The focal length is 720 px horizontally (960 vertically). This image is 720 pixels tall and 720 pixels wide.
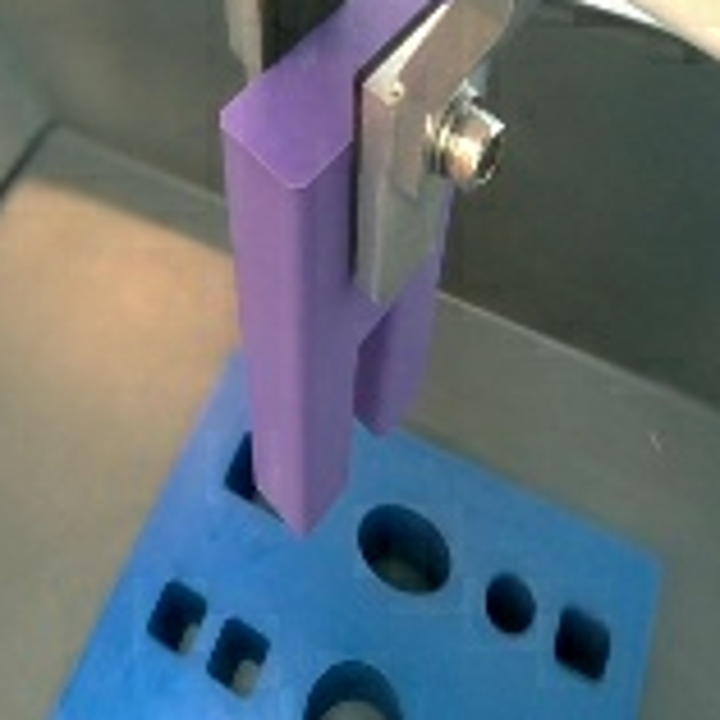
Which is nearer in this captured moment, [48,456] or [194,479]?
[194,479]

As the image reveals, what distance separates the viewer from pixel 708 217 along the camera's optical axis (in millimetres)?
381

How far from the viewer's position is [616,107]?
37.4cm

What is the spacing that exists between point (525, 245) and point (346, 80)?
31.9cm

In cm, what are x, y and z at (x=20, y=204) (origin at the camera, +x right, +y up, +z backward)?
(-24.8, 8.6, -50.3)

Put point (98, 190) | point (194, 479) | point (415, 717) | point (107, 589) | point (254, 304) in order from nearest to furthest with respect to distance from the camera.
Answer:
1. point (254, 304)
2. point (415, 717)
3. point (194, 479)
4. point (107, 589)
5. point (98, 190)

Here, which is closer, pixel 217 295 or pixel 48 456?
pixel 48 456

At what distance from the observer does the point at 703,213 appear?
1.248ft

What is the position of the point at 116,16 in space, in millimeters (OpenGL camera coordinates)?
(-163, 173, -465)

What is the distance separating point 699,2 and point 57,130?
0.55 metres

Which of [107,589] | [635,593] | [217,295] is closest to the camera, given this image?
[635,593]

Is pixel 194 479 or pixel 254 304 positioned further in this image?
pixel 194 479

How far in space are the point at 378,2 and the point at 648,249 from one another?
306mm

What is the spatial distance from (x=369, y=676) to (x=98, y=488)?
18.4 centimetres

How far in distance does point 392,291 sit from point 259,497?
0.25m

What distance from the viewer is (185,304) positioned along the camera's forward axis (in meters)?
0.46

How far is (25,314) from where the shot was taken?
461 mm

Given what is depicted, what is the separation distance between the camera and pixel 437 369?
44.3 centimetres

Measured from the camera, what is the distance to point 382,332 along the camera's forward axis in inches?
7.35

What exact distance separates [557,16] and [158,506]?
0.892 feet

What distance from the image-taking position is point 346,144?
12.2 centimetres

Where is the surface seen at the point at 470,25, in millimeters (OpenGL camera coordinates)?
(16, 36, -103)

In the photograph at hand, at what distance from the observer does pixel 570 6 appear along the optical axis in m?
0.36
